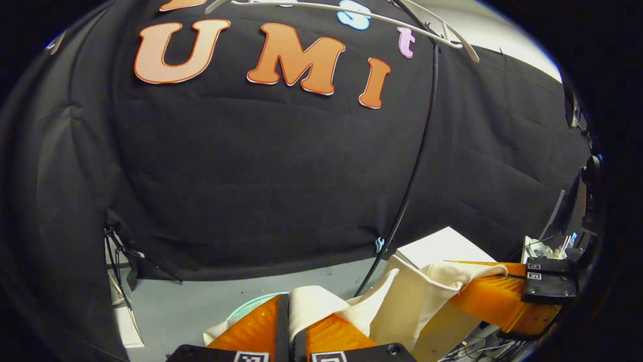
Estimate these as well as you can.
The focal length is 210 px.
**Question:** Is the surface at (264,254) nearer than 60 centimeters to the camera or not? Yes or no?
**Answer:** no

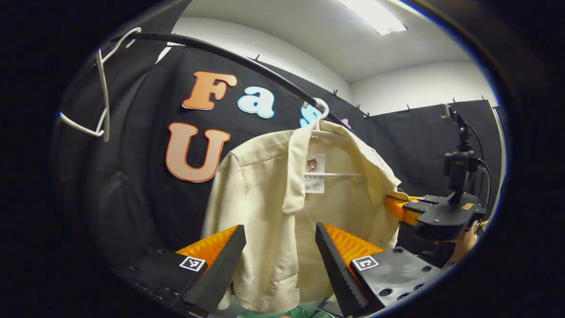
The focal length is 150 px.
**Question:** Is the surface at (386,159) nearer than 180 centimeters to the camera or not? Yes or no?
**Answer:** yes

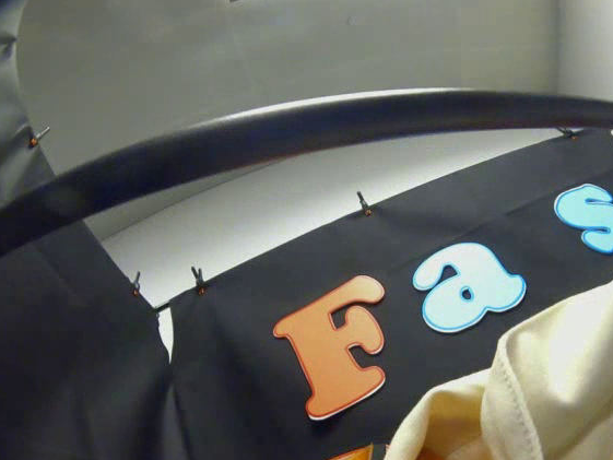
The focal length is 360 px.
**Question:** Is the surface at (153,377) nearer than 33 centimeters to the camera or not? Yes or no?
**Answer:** no

